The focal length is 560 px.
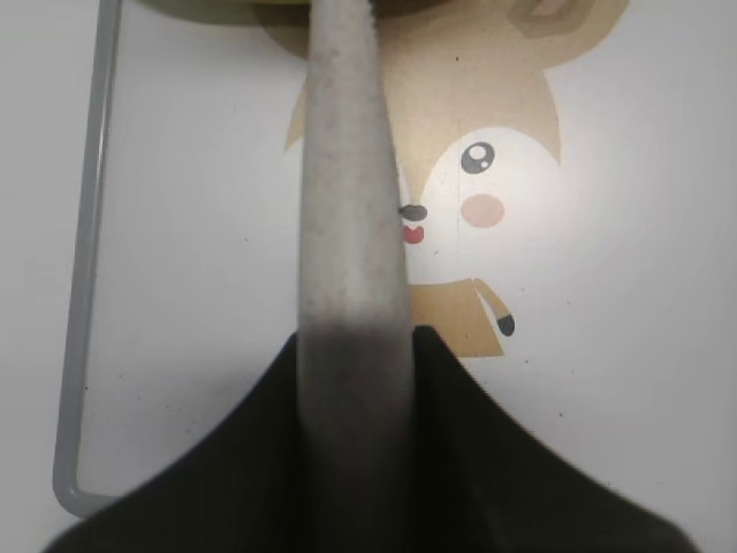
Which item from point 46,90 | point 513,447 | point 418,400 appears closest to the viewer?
point 513,447

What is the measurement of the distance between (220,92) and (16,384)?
0.12 meters

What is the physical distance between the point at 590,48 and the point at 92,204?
0.567 feet

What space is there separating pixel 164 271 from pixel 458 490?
5.90 inches

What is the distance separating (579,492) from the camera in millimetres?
65

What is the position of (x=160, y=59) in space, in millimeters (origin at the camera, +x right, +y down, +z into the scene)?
(-72, -68, 196)

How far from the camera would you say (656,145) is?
0.17m

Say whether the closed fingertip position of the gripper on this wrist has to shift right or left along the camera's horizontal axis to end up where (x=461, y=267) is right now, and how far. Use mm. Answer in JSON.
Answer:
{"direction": "right", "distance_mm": 30}

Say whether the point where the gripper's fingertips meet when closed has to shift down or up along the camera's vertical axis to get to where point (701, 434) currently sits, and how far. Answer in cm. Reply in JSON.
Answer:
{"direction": "down", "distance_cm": 2.8}

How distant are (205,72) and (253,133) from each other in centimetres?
2.8

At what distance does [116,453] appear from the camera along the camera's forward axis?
0.19m

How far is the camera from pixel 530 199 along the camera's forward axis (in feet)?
0.59

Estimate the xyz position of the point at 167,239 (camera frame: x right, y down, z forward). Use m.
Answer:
(-0.069, -0.006, 0.192)

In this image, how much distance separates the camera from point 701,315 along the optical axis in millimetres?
171

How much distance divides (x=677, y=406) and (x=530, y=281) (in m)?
0.06

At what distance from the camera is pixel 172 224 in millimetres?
192

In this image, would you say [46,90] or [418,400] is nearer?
[418,400]

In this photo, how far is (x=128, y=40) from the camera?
19.9 centimetres

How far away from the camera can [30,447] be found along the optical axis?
0.656ft

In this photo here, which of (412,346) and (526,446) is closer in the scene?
(526,446)

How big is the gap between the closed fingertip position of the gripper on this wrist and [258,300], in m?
0.08

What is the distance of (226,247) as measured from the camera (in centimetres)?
18.9

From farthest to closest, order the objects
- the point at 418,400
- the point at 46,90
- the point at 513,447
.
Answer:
the point at 46,90, the point at 418,400, the point at 513,447

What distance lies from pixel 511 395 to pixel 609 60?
0.357 feet

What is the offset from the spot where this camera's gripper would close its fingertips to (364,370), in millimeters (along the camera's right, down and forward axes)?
(0, -7, -31)

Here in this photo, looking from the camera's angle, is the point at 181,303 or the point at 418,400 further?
the point at 181,303

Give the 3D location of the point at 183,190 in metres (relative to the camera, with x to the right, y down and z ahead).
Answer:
(-0.063, -0.022, 0.193)
